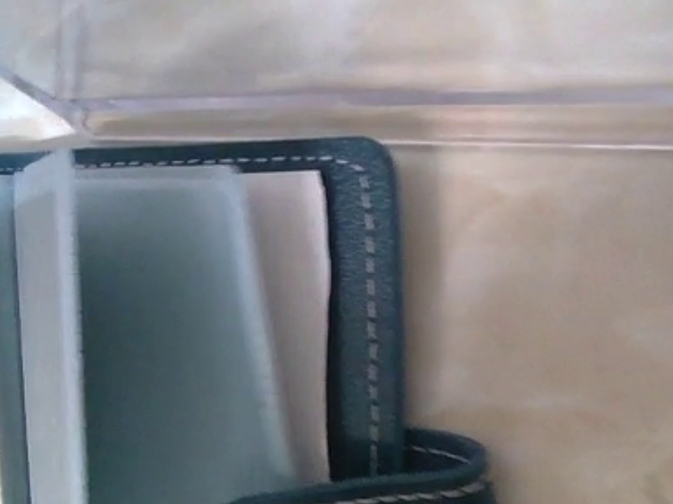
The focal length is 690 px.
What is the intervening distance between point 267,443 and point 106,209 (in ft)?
0.143

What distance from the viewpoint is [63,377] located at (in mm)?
109

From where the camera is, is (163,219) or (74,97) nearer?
(163,219)

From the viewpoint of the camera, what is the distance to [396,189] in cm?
9.4

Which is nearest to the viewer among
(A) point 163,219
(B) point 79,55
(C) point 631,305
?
(C) point 631,305

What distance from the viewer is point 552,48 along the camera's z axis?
8.8 cm

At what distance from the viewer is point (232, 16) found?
112 mm

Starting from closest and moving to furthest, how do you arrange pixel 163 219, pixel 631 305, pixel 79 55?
pixel 631 305 → pixel 163 219 → pixel 79 55

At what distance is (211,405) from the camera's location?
10.2 cm

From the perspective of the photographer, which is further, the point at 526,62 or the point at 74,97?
the point at 74,97

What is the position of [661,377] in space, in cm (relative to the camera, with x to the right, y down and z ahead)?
(4.1, 1.6, 8.2)

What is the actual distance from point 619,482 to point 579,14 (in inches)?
2.38

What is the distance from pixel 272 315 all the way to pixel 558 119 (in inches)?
1.85

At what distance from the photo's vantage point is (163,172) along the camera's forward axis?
106 millimetres

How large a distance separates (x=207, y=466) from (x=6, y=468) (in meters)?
0.042

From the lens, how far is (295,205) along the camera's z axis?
97 millimetres

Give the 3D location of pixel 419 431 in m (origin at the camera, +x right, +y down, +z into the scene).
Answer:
(0.012, 0.026, 0.097)

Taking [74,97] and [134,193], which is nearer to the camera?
[134,193]

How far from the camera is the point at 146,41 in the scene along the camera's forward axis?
0.121 metres

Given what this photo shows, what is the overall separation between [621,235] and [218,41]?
0.069 meters

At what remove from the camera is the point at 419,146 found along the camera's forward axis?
3.85 inches

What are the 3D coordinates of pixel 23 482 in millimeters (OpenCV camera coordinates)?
(-54, 40, 122)
